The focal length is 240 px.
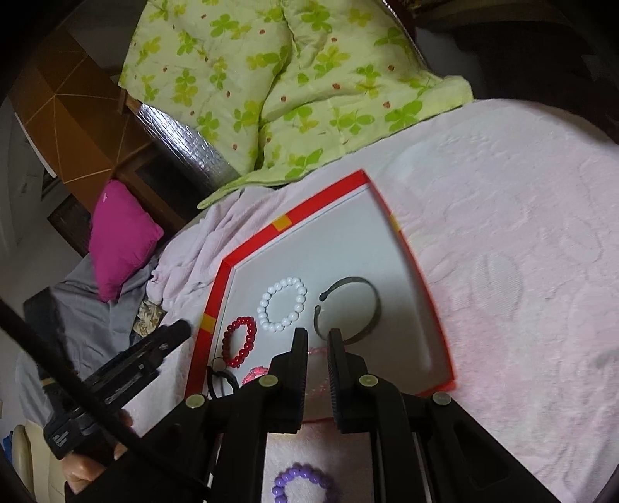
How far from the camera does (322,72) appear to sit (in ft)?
1.613

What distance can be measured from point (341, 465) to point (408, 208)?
24.9 cm

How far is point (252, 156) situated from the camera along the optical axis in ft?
2.310

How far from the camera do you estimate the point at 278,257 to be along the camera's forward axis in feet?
1.048

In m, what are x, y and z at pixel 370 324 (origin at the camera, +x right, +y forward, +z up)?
(0.044, 0.178, -0.040)

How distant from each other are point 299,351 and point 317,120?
2.042 ft

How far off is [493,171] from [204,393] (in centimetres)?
42.7

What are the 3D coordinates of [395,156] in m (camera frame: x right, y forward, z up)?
(0.131, 0.335, 0.188)

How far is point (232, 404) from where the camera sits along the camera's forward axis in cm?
7.1

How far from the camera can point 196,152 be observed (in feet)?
2.622

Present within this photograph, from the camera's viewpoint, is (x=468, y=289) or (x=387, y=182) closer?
(x=468, y=289)

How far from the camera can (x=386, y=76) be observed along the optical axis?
447mm

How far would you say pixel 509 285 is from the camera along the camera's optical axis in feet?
0.428

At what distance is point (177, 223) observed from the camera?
2.661ft

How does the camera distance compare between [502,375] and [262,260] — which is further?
[262,260]

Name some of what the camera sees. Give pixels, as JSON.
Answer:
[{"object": "pink bracelet", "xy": [255, 373]}, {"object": "purple bead bracelet", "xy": [298, 484]}]

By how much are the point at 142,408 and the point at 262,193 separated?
1.826 ft
